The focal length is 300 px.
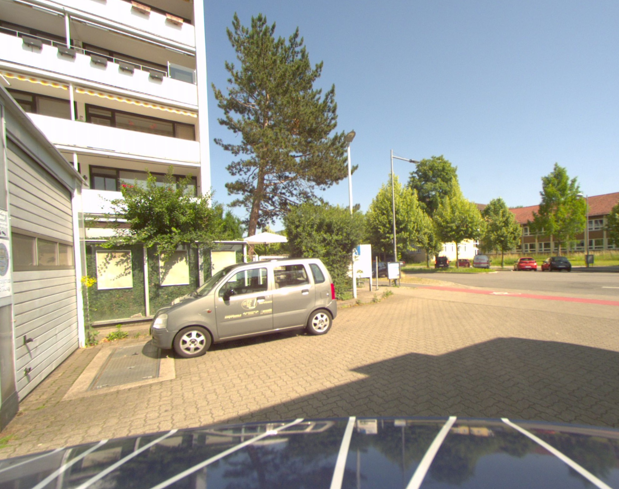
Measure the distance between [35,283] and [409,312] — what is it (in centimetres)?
836

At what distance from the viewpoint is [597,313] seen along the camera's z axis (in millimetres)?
7249

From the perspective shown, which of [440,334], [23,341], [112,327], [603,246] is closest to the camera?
[23,341]

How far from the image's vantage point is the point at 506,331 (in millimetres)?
5891

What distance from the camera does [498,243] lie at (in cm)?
2934

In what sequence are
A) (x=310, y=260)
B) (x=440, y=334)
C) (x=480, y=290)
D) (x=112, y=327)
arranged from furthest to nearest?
(x=480, y=290) > (x=310, y=260) > (x=112, y=327) > (x=440, y=334)

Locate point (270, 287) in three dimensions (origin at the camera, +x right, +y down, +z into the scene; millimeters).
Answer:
(-681, 832, 5764)

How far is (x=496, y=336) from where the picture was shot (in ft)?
18.3

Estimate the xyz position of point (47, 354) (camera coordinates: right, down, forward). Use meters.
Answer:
(-3.83, 1.66, 4.96)

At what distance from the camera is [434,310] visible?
8.99 m

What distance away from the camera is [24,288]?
4.35 m

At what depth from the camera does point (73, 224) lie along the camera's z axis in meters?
6.59

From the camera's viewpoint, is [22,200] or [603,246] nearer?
[22,200]

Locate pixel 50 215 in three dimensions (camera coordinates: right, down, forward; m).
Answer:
(-4.19, -0.44, 5.68)

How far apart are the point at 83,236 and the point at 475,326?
9120 mm

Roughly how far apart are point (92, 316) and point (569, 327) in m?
10.6

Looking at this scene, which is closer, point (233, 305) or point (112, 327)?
point (233, 305)

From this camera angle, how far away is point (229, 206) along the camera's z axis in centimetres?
1504

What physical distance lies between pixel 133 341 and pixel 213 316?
2823 mm

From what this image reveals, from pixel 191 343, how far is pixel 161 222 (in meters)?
3.46

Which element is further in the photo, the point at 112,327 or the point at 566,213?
the point at 566,213

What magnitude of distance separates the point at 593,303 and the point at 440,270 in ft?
67.2

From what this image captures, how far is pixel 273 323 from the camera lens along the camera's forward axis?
5.66 m
